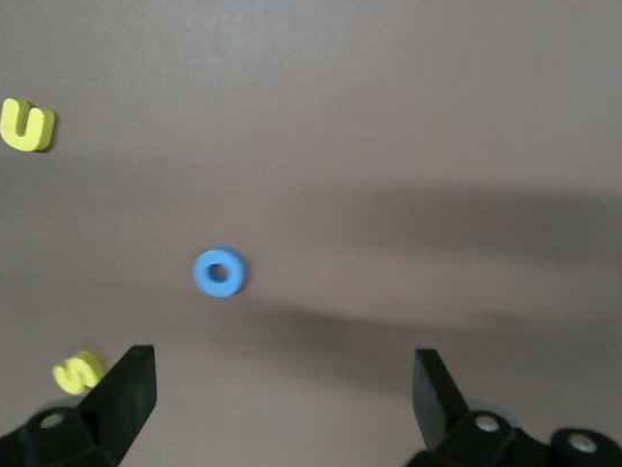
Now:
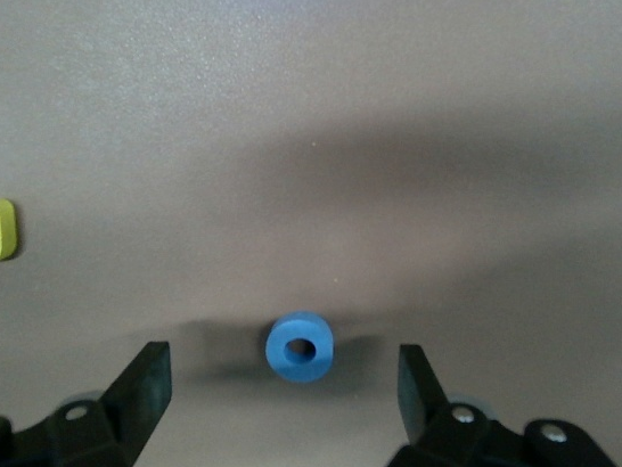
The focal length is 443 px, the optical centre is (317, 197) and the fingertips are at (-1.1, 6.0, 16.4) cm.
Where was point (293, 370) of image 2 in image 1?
[207, 285]
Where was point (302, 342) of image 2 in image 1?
[220, 267]
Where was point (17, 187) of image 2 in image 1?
[61, 104]
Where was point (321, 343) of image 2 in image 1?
[235, 273]
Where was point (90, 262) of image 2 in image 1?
[95, 170]
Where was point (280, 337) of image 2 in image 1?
[206, 259]
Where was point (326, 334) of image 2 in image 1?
[240, 268]
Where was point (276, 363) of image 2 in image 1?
[197, 276]
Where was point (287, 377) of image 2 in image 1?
[202, 288]
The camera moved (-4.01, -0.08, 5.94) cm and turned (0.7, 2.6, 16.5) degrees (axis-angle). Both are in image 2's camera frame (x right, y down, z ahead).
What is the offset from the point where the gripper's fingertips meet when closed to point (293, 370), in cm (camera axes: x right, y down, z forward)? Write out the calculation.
Match in image 1: (207, 285)
Lens distortion: small
Corrected for the turn = (207, 285) rotated by (-0.7, -2.6, -16.5) degrees = (216, 323)
Parallax in x = 216 − 293 = -77 px
Pixels from centre = 216 − 317 = -101 px
Depth = (focal length × move right − pixels from centre × move ahead) / parallax = (443 × (-4.01) − (-101) × 5.94) / (-77) = (-1776.43 − (-599.94)) / (-77) = -1176.49 / (-77) = 15.3 cm
Right of the camera = (x − centre x) × depth / focal length = (293 − 317) × 15.3 / 443 = -0.8 cm
Down from the camera = (y − centre y) × depth / focal length = (370 − 197) × 15.3 / 443 = 6.0 cm
From the fingertips = (right, down, depth) − fingertips = (-0.8, 6.0, 15.3) − (-1.1, 6.0, 16.4) = (0.3, 0.0, -1.1) cm
Between the fingers? yes
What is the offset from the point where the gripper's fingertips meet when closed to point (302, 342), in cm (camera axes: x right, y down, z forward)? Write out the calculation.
Match in image 1: (220, 267)
Lens distortion: small
Corrected for the turn = (220, 267) rotated by (-0.7, -2.6, -16.5) degrees = (224, 301)
Parallax in x = 224 − 302 = -78 px
Pixels from centre = 224 − 317 = -93 px
Depth = (focal length × move right − pixels from centre × move ahead) / parallax = (443 × (-4.01) − (-93) × 5.94) / (-78) = (-1776.43 − (-552.42)) / (-78) = -1224.01 / (-78) = 15.7 cm
Right of the camera = (x − centre x) × depth / focal length = (302 − 317) × 15.7 / 443 = -0.5 cm
Down from the camera = (y − centre y) × depth / focal length = (342 − 197) × 15.7 / 443 = 5.1 cm
From the fingertips = (right, down, depth) − fingertips = (-0.5, 5.1, 15.7) − (-1.1, 6.0, 16.4) = (0.6, -0.9, -0.7) cm
Between the fingers? yes
